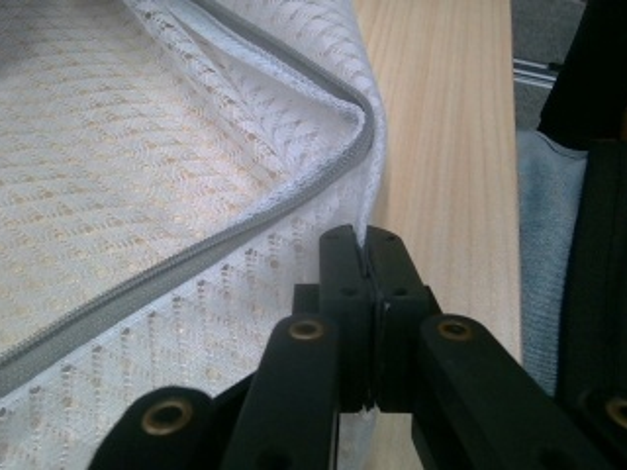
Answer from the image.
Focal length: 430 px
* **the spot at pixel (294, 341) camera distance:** 65mm.
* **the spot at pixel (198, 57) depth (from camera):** 147mm.
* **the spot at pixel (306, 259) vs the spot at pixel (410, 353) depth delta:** 31mm.
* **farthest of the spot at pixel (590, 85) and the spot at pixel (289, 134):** The spot at pixel (590, 85).
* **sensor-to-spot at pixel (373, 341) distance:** 75mm.
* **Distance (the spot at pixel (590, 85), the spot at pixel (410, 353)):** 393mm.
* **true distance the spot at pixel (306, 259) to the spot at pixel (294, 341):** 40mm.
